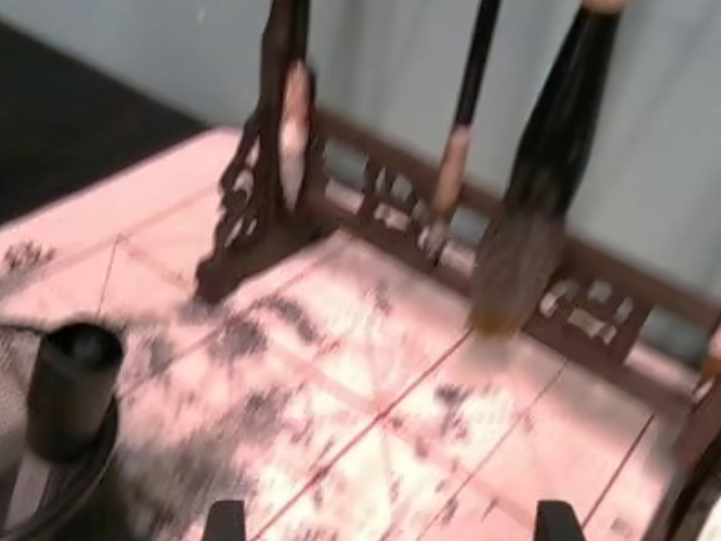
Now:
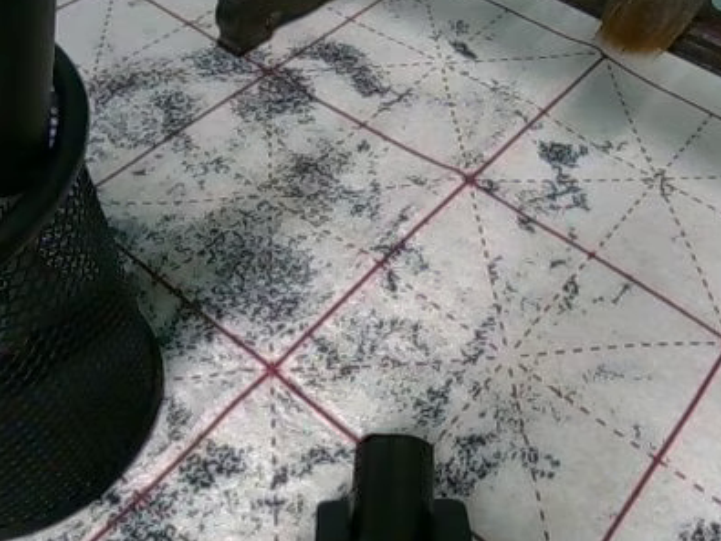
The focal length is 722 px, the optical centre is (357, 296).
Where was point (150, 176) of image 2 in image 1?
[136, 407]
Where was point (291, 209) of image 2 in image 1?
[244, 437]
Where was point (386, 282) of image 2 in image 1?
[314, 498]
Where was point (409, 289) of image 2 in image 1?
[331, 504]
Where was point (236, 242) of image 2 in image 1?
[201, 464]
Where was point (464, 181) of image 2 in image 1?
[378, 416]
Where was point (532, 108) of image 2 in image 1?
[431, 358]
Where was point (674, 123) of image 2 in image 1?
[536, 372]
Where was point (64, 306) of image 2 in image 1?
[88, 532]
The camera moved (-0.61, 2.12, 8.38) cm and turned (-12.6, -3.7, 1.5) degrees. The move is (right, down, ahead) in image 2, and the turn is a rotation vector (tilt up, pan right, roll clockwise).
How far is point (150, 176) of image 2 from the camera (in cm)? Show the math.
Match in image 1: (136, 407)
Lens distortion: small
Without the rotation = (136, 407) rotated by (12.6, 3.7, -1.5) degrees = (189, 252)
Disparity in y = 252 − 176 = 76 px
Pixels from centre = 252 − 296 = -44 px
Depth = (focal length × move down − pixels from centre × move ahead) / disparity = (722 × 2.12 − (-44) × 8.38) / 76 = (1530.64 − (-368.72)) / 76 = 1899.36 / 76 = 25.0 cm
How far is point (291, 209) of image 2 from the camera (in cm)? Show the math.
Match in image 1: (244, 437)
Lens distortion: small
Without the rotation = (244, 437) rotated by (12.6, 3.7, -1.5) degrees = (295, 278)
Disparity in y = 278 − 209 = 69 px
Pixels from centre = 278 − 296 = -18 px
Depth = (focal length × move down − pixels from centre × move ahead) / disparity = (722 × 2.12 − (-18) × 8.38) / 69 = (1530.64 − (-150.84)) / 69 = 1681.48 / 69 = 24.4 cm
